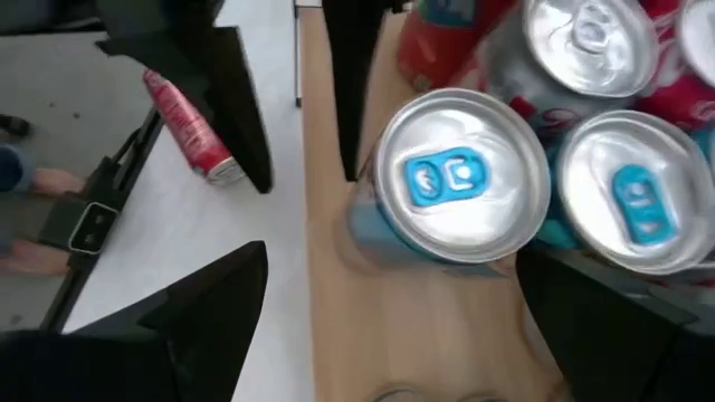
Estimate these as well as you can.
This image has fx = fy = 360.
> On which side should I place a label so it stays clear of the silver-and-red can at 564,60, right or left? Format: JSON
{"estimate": "left"}
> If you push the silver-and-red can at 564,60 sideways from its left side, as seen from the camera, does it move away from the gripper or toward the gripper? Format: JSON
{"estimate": "away from the gripper"}
